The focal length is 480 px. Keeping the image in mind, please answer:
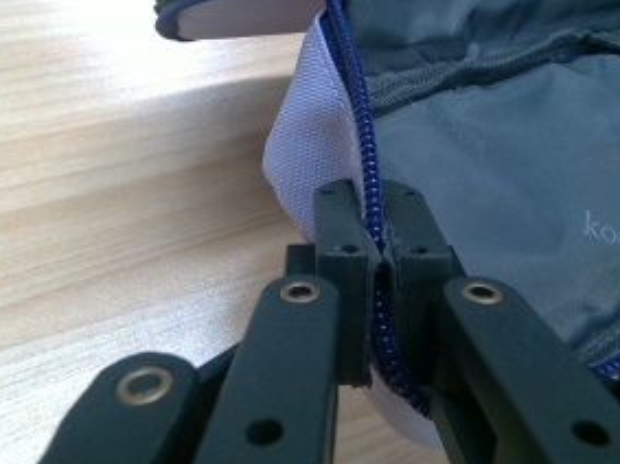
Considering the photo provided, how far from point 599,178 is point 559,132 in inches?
0.89

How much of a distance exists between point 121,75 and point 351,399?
172mm

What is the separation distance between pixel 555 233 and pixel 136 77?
18.8 centimetres

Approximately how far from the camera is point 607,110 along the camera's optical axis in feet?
0.601

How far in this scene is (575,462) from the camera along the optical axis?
0.046 m

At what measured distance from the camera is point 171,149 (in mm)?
205

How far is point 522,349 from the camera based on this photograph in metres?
0.063

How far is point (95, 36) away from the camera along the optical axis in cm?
22.8

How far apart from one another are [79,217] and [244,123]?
0.081m

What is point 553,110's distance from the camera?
0.180 meters

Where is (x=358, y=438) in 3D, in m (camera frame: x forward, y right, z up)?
(0.163, 0.017, -0.071)

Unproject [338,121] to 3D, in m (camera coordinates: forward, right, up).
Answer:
(0.115, 0.007, 0.027)

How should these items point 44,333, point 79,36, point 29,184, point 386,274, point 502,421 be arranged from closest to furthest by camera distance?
point 502,421, point 386,274, point 44,333, point 29,184, point 79,36

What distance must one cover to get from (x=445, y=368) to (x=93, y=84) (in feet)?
0.654

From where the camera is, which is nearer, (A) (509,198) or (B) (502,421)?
(B) (502,421)

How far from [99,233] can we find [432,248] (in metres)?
0.138

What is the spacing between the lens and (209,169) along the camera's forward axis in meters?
0.204

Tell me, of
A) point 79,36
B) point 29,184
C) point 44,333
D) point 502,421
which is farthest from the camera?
point 79,36

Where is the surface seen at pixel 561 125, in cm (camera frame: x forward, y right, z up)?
(17.8, 9.8, 4.1)

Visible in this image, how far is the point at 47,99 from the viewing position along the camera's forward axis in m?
0.205

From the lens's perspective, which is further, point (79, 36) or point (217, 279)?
point (79, 36)

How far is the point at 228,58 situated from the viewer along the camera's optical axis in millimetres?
238

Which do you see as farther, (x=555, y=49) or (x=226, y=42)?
(x=226, y=42)
